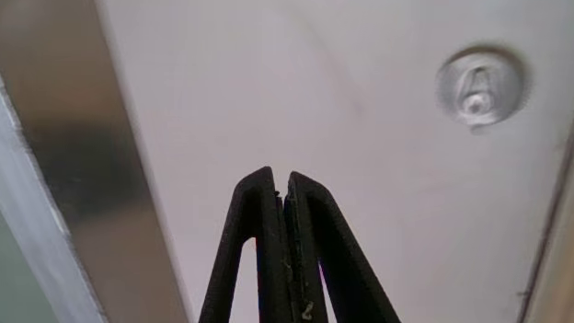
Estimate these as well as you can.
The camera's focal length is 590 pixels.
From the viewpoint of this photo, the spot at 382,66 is 14 inches away.
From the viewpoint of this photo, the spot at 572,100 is 13 inches away.
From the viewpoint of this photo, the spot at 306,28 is 14 inches away.
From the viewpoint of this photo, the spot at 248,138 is 17 inches away.
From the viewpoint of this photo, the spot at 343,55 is 14 inches away.
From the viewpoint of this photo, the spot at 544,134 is 14 inches away.
